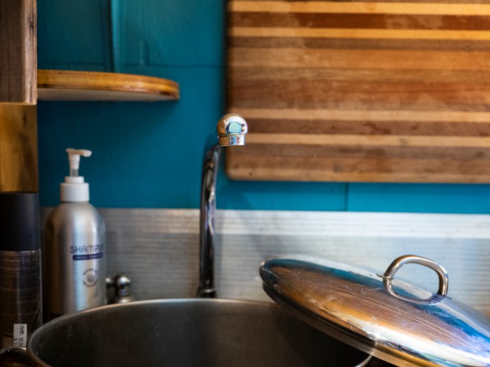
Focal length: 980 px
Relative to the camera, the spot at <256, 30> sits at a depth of 1.077 metres.
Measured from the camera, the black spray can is 0.972 metres away.
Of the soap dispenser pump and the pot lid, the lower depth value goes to the pot lid.
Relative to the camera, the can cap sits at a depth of 0.961 metres.
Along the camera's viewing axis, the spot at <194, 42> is 1.097 metres out.
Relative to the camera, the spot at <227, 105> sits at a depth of 1.099 metres.
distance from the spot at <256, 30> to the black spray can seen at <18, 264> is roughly 0.366 metres
